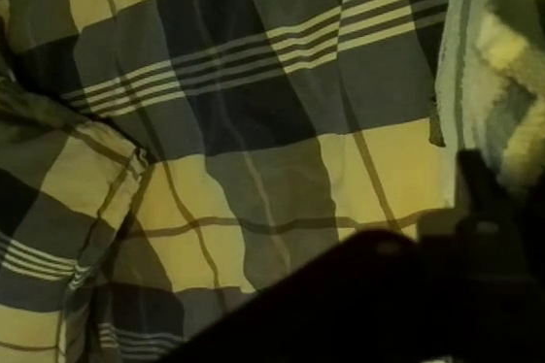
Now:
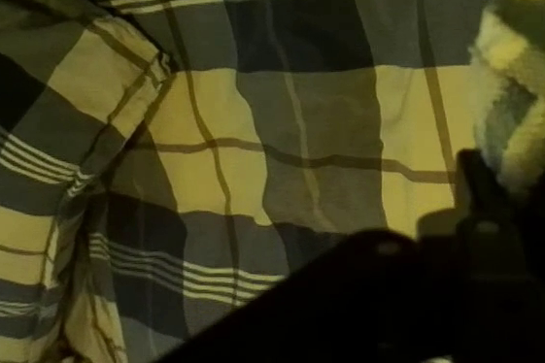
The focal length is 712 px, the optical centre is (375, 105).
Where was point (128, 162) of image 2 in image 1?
[124, 252]
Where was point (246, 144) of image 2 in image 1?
[223, 220]
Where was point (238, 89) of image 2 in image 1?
[208, 172]
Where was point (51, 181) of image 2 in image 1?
[52, 278]
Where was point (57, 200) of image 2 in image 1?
[61, 295]
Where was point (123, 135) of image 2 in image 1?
[113, 226]
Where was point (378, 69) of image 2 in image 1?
[320, 138]
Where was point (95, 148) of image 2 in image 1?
[89, 242]
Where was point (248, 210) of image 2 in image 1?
[234, 281]
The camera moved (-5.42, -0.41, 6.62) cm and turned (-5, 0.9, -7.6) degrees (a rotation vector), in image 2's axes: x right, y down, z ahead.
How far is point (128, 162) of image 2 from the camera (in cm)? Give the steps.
Match in image 1: (124, 252)
Lens distortion: small
Corrected for the turn = (124, 252) rotated by (5, -0.9, 7.6) degrees = (101, 154)
Parallax in x = 101 - 128 = -27 px
Pixels from centre = 101 - 375 = -274 px
Depth = (focal length · move right - pixels from centre · move ahead) / parallax = (712 · (-5.42) - (-274) · 6.62) / (-27) = (-3859.04 - (-1813.88)) / (-27) = -2045.16 / (-27) = 75.7 cm
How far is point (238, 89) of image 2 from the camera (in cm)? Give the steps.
Match in image 1: (208, 172)
Lens distortion: small
Corrected for the turn = (208, 172) rotated by (5, -0.9, 7.6) degrees = (193, 87)
Parallax in x = 193 - 238 = -45 px
Pixels from centre = 193 - 375 = -182 px
Depth = (focal length · move right - pixels from centre · move ahead) / parallax = (712 · (-5.42) - (-182) · 6.62) / (-45) = (-3859.04 - (-1204.84)) / (-45) = -2654.2 / (-45) = 59.0 cm
